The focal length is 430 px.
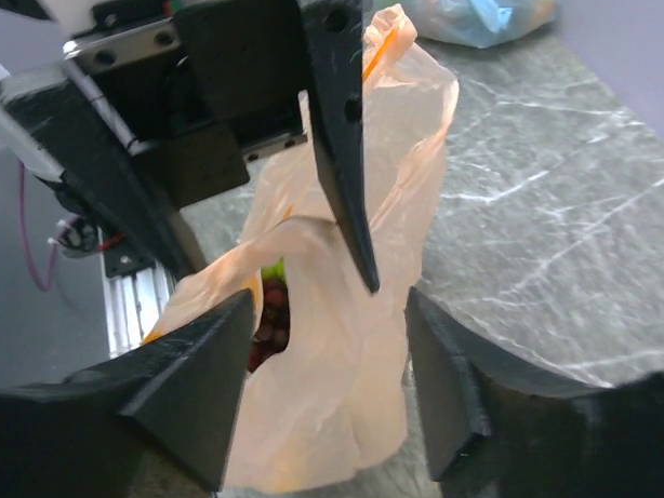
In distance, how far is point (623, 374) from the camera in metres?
0.450

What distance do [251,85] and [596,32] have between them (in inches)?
26.74

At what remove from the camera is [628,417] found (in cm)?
3.7

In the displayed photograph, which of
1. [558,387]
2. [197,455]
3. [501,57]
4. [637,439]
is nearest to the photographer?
[637,439]

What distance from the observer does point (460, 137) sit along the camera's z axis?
63.1 centimetres

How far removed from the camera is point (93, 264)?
0.620m

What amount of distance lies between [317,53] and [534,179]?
20.49 inches

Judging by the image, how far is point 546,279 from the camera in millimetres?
512

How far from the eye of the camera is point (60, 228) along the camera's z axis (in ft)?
2.149

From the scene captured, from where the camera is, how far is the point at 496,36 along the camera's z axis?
0.652 meters

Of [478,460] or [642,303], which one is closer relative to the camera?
[478,460]

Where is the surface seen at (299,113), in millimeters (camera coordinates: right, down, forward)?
(-16, -68, 213)

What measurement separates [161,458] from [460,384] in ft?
0.185

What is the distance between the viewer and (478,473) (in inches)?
2.78

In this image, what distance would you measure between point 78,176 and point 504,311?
47.1cm

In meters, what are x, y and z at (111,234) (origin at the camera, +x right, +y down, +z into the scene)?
(-0.320, -0.020, 0.624)

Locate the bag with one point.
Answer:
(335, 359)

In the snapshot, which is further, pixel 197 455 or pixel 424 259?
pixel 424 259
